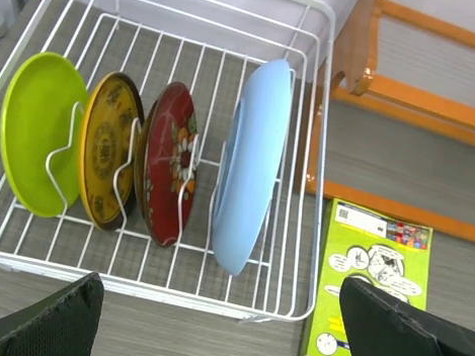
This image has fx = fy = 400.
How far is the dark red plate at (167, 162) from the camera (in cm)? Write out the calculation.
True span: about 15.1 cm
Edge pixels: (166, 246), (175, 83)
Apparent span = sqrt((175 - 166)^2 + (246 - 83)^2) = 163 px
Distance = focal length * true span / apparent span = 400 * 15.1 / 163 = 37.1 cm
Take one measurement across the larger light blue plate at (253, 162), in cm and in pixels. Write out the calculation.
True span: about 17.7 cm
Edge pixels: (222, 267), (280, 58)
Apparent span = sqrt((280 - 222)^2 + (267 - 58)^2) = 217 px
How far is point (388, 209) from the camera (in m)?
0.496
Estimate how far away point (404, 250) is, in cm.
47.7
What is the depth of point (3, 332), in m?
0.089
